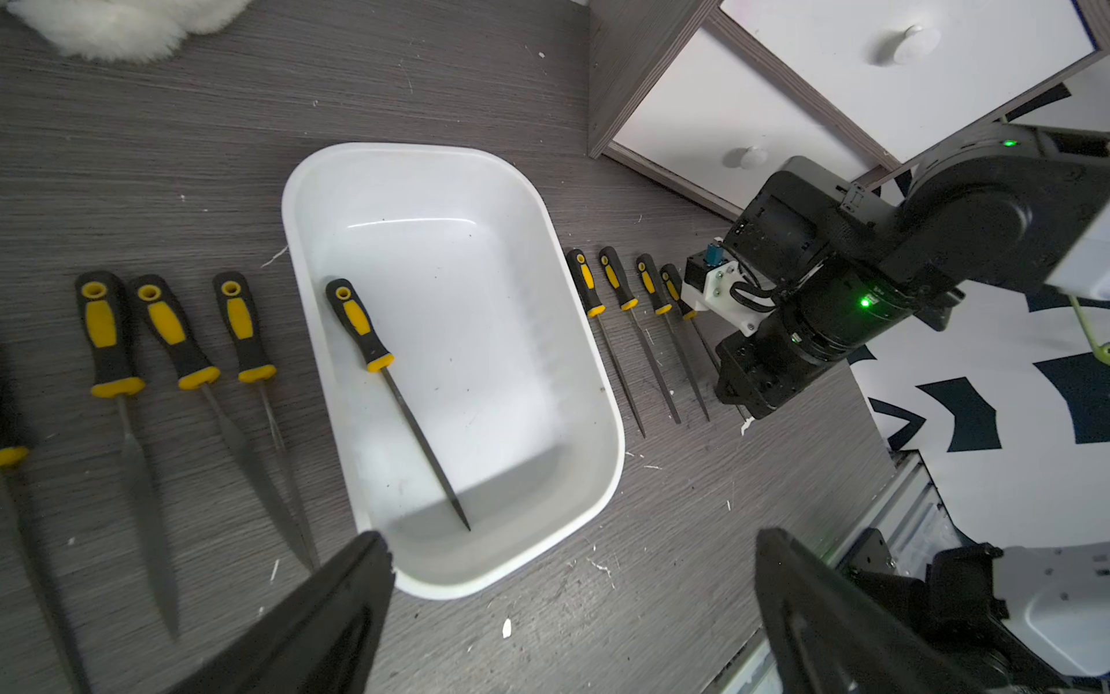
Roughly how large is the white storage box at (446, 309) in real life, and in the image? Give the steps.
Actual size ≈ 24.6 cm
Opposite edges: (405, 145), (513, 570)
Apparent size = √((513 − 405)² + (570 − 145)²) = 439 px
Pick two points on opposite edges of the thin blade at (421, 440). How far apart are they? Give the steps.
Actual size ≈ 11.3 cm
Opposite edges: (383, 368), (469, 530)
Apparent size = √((469 − 383)² + (530 − 368)²) = 183 px
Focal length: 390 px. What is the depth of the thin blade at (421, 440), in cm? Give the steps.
Distance from the camera = focal length × actual size ÷ apparent size = 390 × 11.3 ÷ 183 = 24.1 cm
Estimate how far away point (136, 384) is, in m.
0.195
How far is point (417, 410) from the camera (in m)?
0.260
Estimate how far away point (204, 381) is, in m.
0.209
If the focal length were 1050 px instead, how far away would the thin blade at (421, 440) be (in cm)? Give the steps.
Distance from the camera = focal length × actual size ÷ apparent size = 1050 × 11.3 ÷ 183 = 64.8 cm
